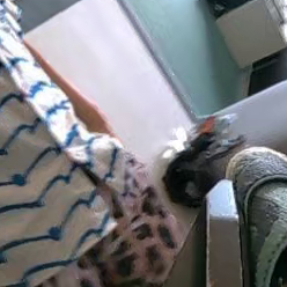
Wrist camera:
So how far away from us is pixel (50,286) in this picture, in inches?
26.7 inches, roughly.
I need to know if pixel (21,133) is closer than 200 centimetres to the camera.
Yes
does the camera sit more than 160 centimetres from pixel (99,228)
No
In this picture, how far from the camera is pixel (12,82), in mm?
709 millimetres from the camera.
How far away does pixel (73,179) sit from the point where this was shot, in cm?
It's 73.9 centimetres away.
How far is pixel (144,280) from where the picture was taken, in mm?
Its depth is about 791 millimetres.
